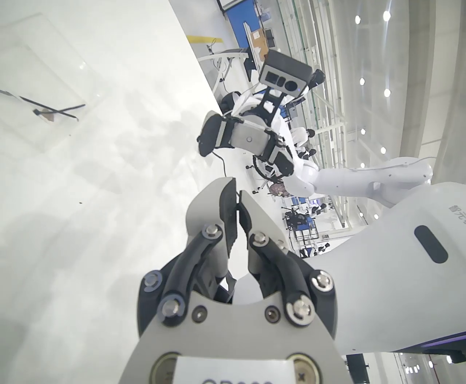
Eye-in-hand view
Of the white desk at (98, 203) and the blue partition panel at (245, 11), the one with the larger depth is the blue partition panel.
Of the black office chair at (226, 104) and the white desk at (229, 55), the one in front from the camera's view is the white desk.
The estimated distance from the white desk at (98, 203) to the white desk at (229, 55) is 100.2 inches.
